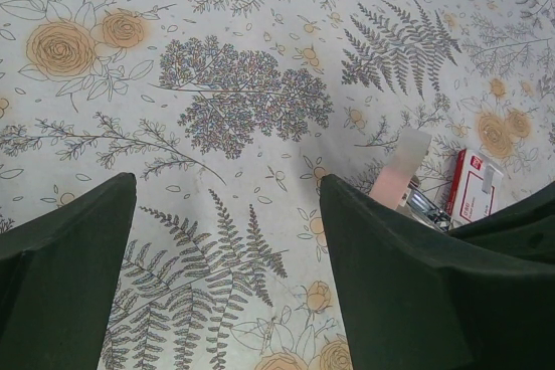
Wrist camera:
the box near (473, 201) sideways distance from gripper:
Right: 7.4 inches.
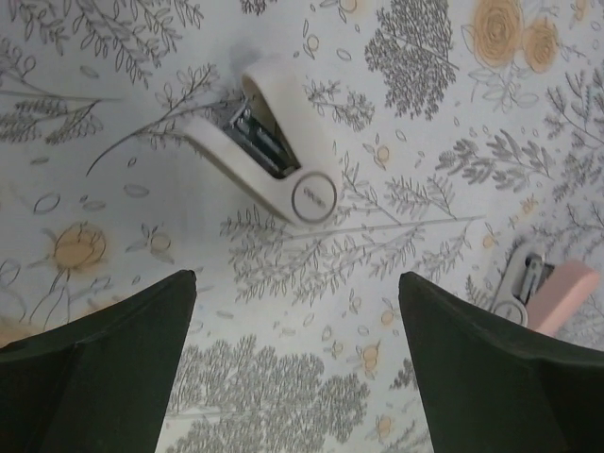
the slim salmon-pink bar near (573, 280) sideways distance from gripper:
Right: 6.7 inches.
